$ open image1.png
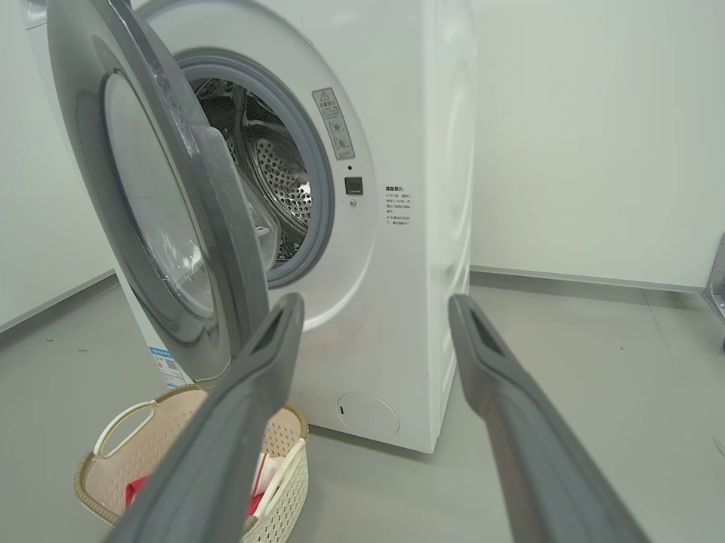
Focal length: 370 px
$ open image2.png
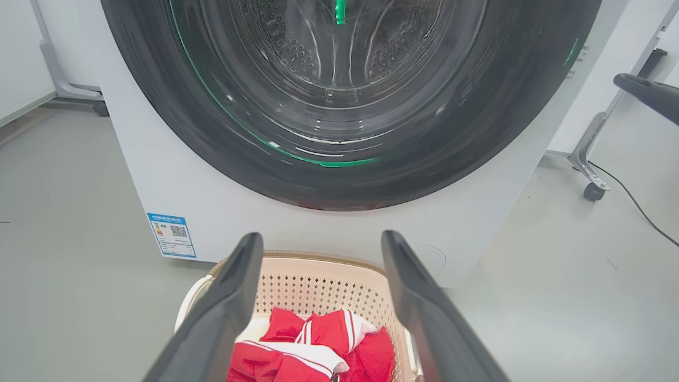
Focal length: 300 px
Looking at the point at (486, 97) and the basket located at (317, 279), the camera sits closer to the point at (486, 97).
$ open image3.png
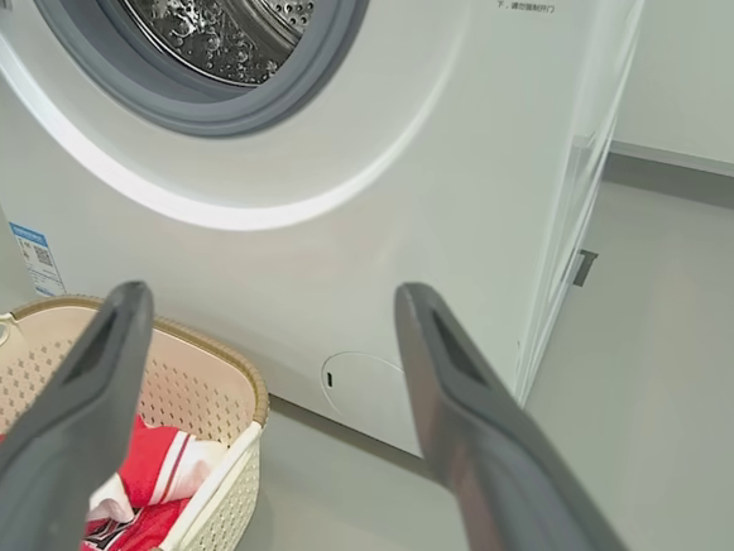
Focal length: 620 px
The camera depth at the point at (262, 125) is 456mm.
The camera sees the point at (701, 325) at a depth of 784mm.
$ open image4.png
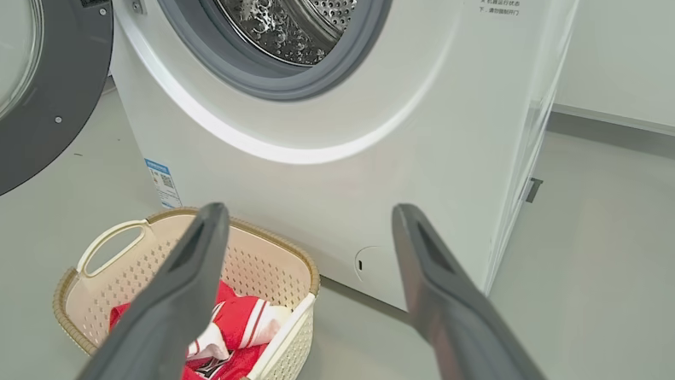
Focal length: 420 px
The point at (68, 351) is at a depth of 551mm.
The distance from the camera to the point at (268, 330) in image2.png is 404mm.
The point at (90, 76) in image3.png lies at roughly 487mm from the camera.
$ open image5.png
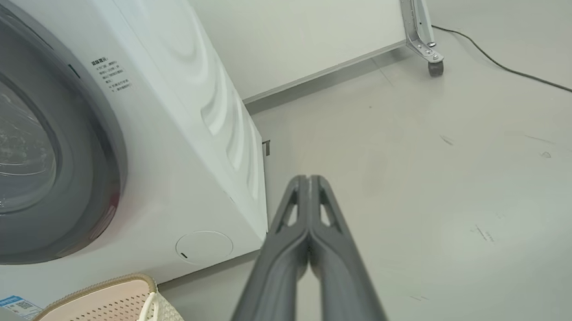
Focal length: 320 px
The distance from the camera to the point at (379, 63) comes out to 1139mm.
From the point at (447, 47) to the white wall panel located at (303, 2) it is 495mm.
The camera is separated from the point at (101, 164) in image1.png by 528mm.
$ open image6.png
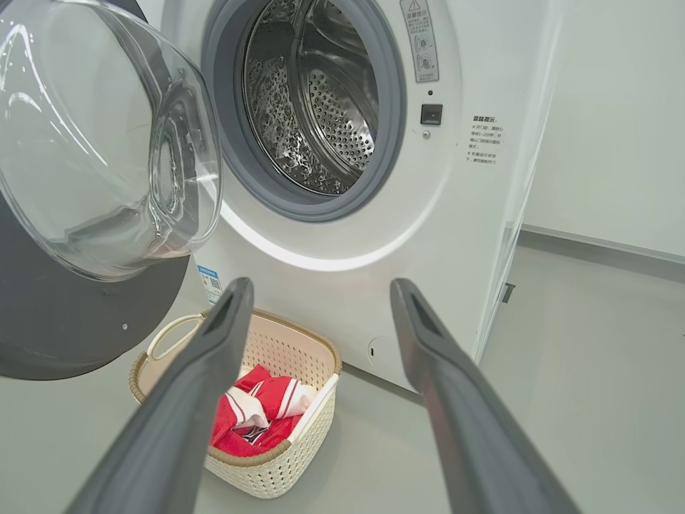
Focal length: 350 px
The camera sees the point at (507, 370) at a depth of 660mm.
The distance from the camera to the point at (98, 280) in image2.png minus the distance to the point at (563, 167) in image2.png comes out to -622mm.
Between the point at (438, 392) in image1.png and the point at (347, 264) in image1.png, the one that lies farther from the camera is the point at (438, 392) in image1.png.
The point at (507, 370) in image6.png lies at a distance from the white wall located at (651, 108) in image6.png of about 587mm.
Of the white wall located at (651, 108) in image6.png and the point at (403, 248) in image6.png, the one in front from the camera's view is the point at (403, 248) in image6.png.
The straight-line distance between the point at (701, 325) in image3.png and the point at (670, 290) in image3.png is 69mm.
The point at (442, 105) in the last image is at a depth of 380mm.
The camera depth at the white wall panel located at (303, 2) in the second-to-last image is 931mm.
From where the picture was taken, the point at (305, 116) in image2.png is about 392mm away.
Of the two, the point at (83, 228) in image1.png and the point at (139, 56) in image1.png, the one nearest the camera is the point at (139, 56) in image1.png.
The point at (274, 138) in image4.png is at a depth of 525mm.
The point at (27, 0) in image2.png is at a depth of 702mm.
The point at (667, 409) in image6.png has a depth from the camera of 576mm.
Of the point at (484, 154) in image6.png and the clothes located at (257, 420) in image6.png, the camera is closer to the point at (484, 154) in image6.png.
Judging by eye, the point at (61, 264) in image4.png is 694mm from the camera.
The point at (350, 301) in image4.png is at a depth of 622mm.
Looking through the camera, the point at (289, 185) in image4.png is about 538mm away.
